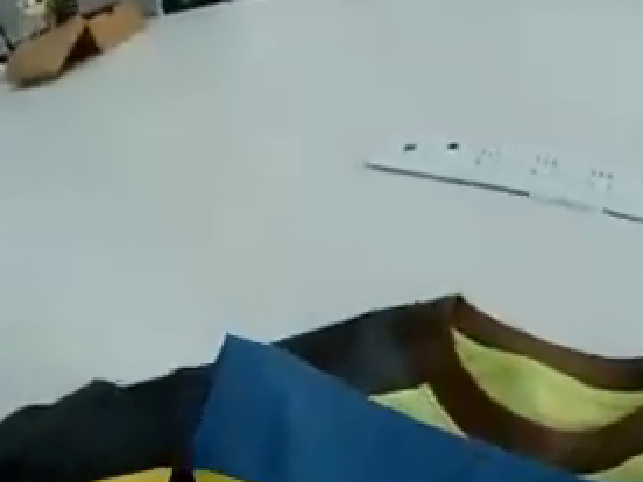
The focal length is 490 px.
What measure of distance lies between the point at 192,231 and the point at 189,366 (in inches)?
5.11

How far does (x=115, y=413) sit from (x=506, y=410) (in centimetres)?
19.1

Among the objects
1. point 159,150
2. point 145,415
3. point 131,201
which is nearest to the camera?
point 145,415

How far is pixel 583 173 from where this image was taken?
0.31m

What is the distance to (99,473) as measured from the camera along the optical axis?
0.647 feet

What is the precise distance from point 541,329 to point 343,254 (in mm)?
128

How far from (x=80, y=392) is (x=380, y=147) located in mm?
281

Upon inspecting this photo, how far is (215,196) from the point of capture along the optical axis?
0.39m

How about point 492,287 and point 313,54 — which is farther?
point 313,54

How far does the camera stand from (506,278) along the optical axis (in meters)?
0.26

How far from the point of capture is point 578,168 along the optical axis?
31.4cm

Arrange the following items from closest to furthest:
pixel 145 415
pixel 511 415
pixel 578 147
pixel 511 415, pixel 145 415, pixel 578 147

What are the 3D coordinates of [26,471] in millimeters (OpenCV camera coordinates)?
(-138, 118, 193)

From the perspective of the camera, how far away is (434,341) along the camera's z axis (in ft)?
0.76

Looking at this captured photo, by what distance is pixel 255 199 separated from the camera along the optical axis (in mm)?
370

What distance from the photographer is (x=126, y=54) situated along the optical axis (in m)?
0.93

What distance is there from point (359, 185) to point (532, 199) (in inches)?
4.89

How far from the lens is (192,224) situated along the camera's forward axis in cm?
36.4

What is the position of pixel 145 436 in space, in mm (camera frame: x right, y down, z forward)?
(-80, 96, 214)

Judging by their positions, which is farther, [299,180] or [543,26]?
[543,26]

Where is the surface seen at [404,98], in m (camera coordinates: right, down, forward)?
(0.082, -0.130, 0.447)

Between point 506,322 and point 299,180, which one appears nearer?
point 506,322

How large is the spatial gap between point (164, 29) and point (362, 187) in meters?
0.89
